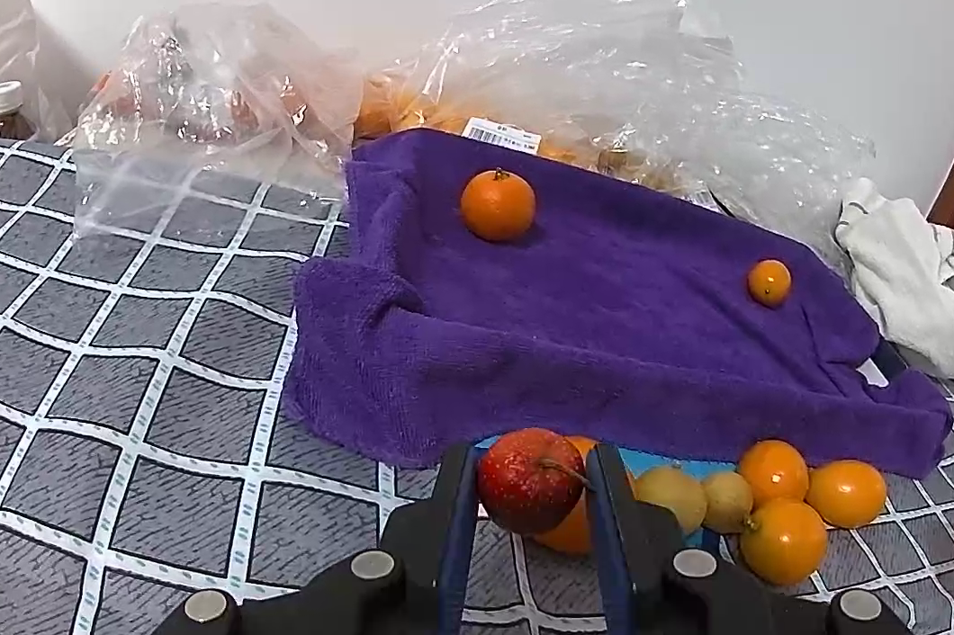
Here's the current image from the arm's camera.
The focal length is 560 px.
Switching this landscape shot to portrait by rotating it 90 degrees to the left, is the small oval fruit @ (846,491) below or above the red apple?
above

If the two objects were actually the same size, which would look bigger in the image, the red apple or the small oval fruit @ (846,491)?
the red apple

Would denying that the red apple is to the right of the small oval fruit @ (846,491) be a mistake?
no

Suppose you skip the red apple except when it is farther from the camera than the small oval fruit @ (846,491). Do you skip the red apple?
yes

